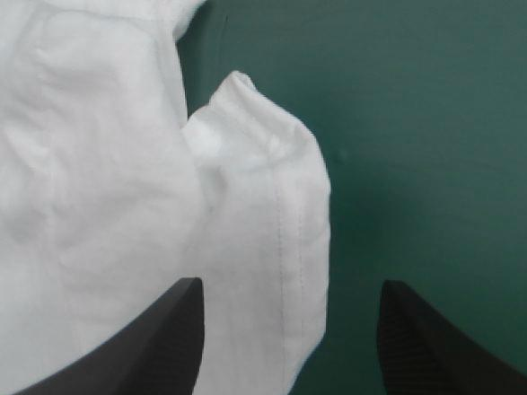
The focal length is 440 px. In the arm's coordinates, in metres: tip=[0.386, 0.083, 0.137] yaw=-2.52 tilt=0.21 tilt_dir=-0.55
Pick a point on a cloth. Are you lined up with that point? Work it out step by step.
Cloth: pixel (128, 197)
Going straight down, the gripper lands at: (297, 269)
Offset right in the image ≈ -0.063 m
Offset up in the image ≈ 0.023 m
Image right, in the arm's axes = (cos(yaw), sin(yaw)) = (cos(-2.52), sin(-2.52)) = (-0.813, -0.582)
Image up, in the arm's axes = (-sin(yaw), cos(yaw)) = (0.582, -0.813)
Move = offset right * image right + offset up * image up = -0.063 * (-0.813, -0.582) + 0.023 * (0.582, -0.813) = (0.065, 0.018) m
New position = tip + move = (0.386, 0.083) + (0.065, 0.018) = (0.451, 0.101) m
Length of the move = sqrt(0.065^2 + 0.018^2) = 0.067 m
Lined up (within 0.02 m)? 0.067 >= 0.02, so no
